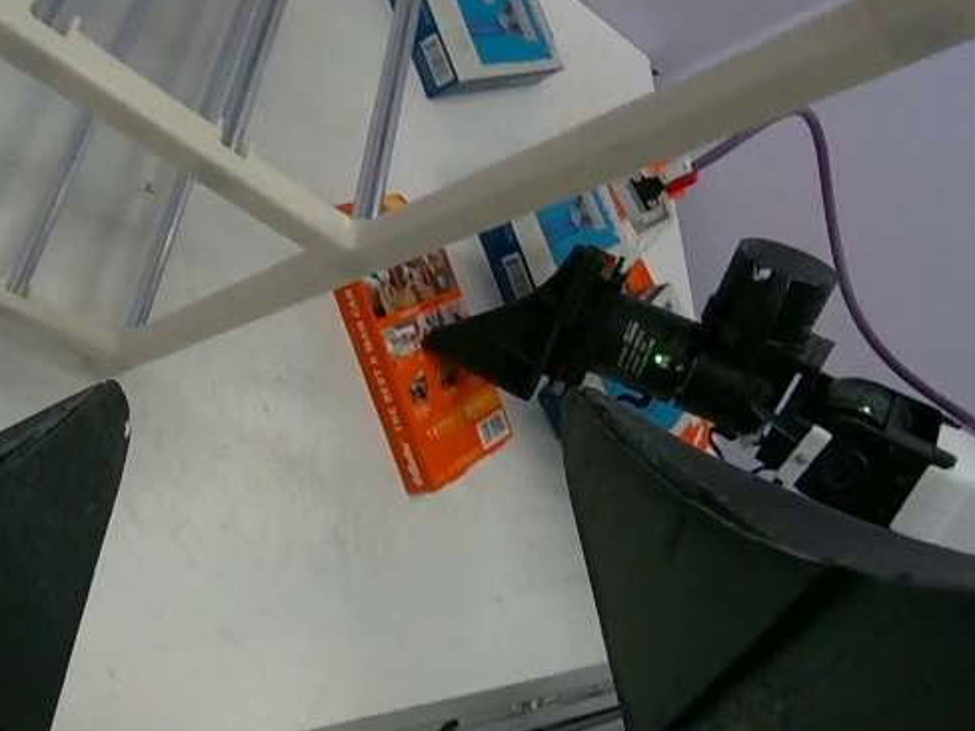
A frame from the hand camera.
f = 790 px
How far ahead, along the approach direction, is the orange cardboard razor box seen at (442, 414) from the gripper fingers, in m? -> 0.194 metres
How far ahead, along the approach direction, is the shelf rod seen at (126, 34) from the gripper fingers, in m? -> 0.314 metres
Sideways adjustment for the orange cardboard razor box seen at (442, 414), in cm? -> Right by 4.8 centimetres
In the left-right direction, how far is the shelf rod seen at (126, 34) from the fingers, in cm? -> Left by 13.8 centimetres
